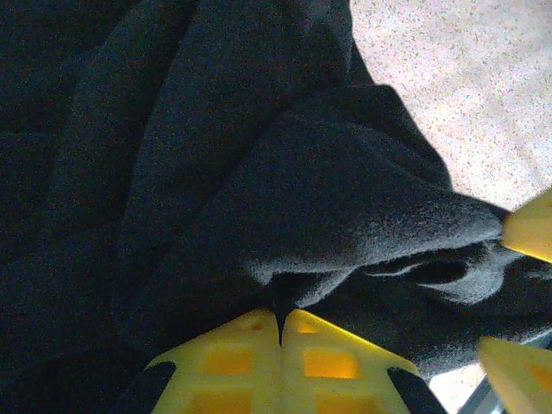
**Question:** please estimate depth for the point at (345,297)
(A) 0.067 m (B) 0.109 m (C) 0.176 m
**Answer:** (B)

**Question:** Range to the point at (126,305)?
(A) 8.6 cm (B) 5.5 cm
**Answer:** (A)

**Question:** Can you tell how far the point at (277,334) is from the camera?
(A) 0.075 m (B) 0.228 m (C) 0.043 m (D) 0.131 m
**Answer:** (A)

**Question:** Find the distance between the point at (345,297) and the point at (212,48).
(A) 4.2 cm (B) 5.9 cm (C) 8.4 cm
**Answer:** (C)

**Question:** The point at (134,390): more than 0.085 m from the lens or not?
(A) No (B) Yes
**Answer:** (A)

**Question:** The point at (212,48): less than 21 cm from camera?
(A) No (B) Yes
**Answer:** (B)

